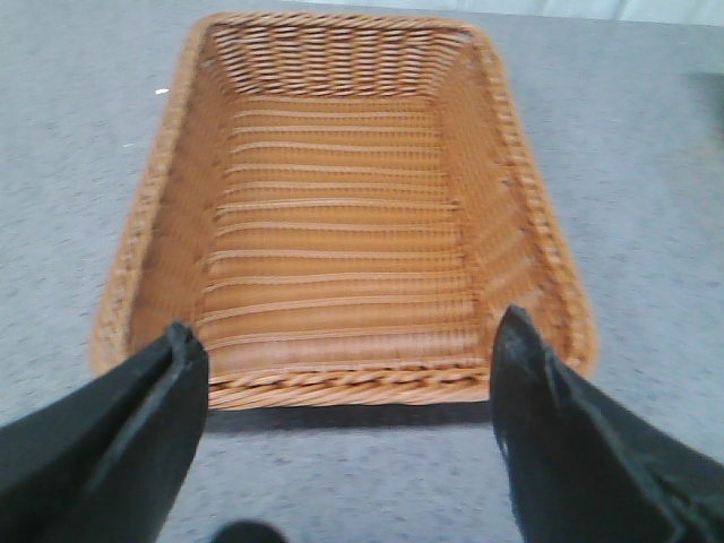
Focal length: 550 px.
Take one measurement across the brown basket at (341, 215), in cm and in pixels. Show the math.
Actual span ≈ 24.3 cm
Opposite edges: (130, 213), (548, 203)
Span in the image = √((548 - 130)² + (213 - 203)²) = 418 px
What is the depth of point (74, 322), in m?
0.335
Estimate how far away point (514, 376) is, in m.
0.101
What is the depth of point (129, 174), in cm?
42.2
